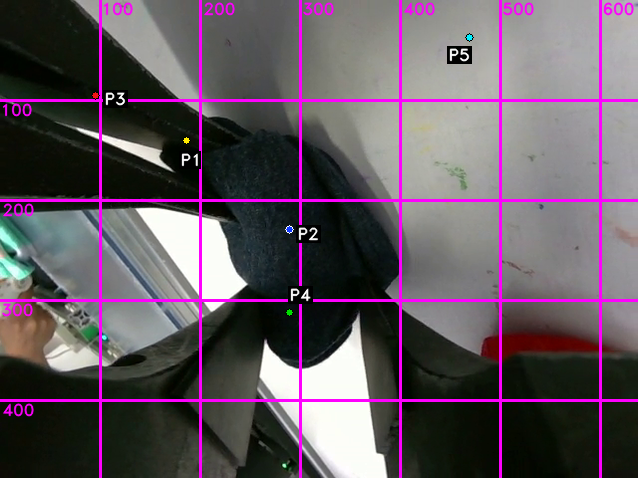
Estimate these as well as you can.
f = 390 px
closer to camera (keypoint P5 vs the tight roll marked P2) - Keypoint P5.
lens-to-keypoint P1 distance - 9.5 centimetres.
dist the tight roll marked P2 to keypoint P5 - 6.4 centimetres.
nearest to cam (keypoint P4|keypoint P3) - Keypoint P3.
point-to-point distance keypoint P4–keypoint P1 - 6.0 centimetres.
